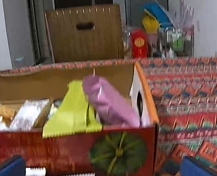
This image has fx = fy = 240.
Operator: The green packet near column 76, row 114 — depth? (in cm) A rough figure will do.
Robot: 23 cm
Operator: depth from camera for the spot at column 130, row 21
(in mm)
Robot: 3009 mm
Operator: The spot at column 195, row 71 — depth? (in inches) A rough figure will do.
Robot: 23 in
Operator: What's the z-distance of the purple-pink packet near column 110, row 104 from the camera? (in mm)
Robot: 243 mm
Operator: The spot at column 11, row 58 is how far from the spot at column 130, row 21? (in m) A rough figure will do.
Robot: 1.58 m
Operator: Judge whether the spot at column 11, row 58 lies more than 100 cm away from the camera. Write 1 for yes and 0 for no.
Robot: 1
